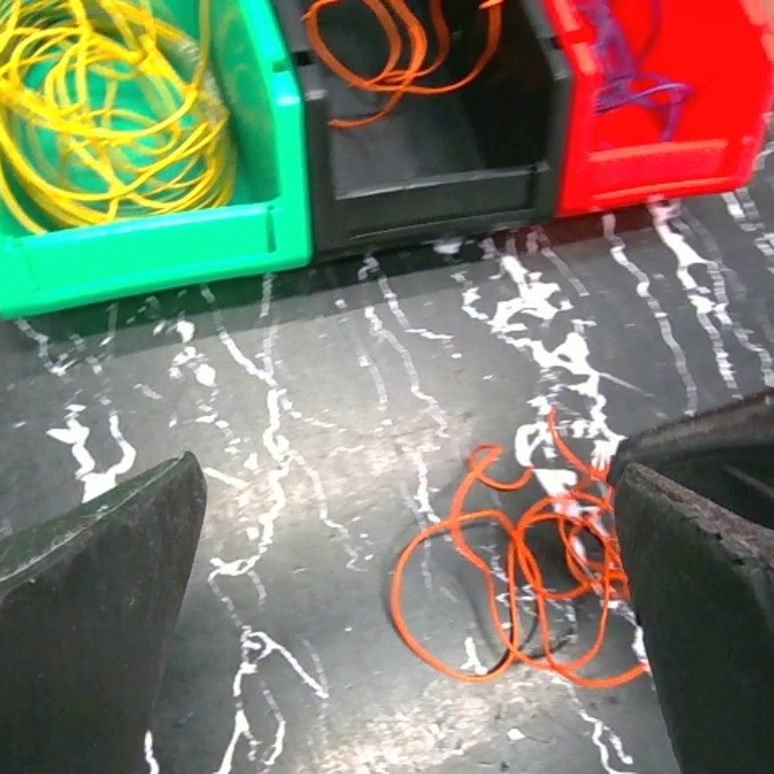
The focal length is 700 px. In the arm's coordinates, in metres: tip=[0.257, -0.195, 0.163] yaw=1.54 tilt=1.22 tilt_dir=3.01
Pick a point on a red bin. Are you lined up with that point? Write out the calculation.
Red bin: at (715, 49)
Going straight down, the gripper lands at: (310, 552)
Offset right in the image ~ 0.187 m
Offset up in the image ~ 0.252 m
Image right, in the arm's axes = (cos(yaw), sin(yaw)) = (cos(1.54), sin(1.54)) = (0.031, 1.000)
Image up, in the arm's axes = (-sin(yaw), cos(yaw)) = (-1.000, 0.031)
Move = offset right * image right + offset up * image up = 0.187 * (0.031, 1.000) + 0.252 * (-1.000, 0.031) = (-0.246, 0.195) m
Target = tip + move = (0.257, -0.195) + (-0.246, 0.195) = (0.011, 0.000) m
Distance to move = sqrt((-0.246)**2 + 0.195**2) = 0.314 m
Lined up (within 0.02 m)? 0.314 >= 0.02, so no
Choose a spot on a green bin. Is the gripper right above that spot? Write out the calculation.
Green bin: at (73, 266)
Going straight down, the gripper lands at: (310, 552)
Offset right in the image ~ -0.097 m
Offset up in the image ~ 0.095 m
Image right, in the arm's axes = (cos(yaw), sin(yaw)) = (cos(1.54), sin(1.54)) = (0.031, 1.000)
Image up, in the arm's axes = (-sin(yaw), cos(yaw)) = (-1.000, 0.031)
Move = offset right * image right + offset up * image up = -0.097 * (0.031, 1.000) + 0.095 * (-1.000, 0.031) = (-0.098, -0.094) m
Target = tip + move = (0.257, -0.195) + (-0.098, -0.094) = (0.159, -0.289) m
Distance to move = sqrt((-0.098)**2 + (-0.094)**2) = 0.136 m
Lined up (within 0.02 m)? 0.136 >= 0.02, so no
